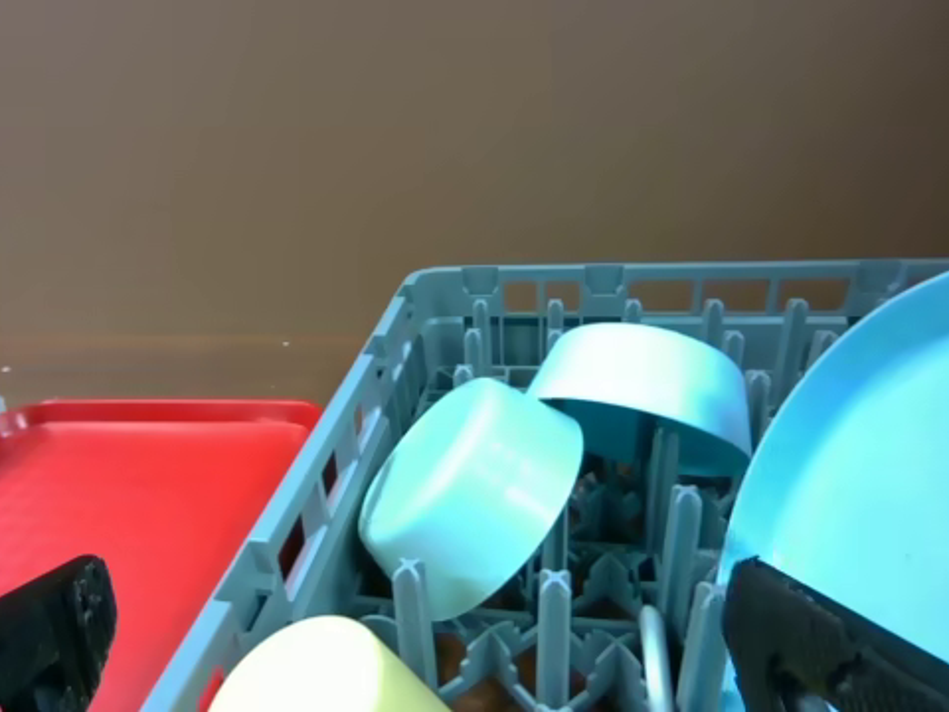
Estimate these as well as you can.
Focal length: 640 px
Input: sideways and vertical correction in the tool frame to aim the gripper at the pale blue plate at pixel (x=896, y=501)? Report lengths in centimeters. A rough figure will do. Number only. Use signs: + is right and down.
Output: (15, 6)
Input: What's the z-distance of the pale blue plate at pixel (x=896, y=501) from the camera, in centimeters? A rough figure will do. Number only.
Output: 20
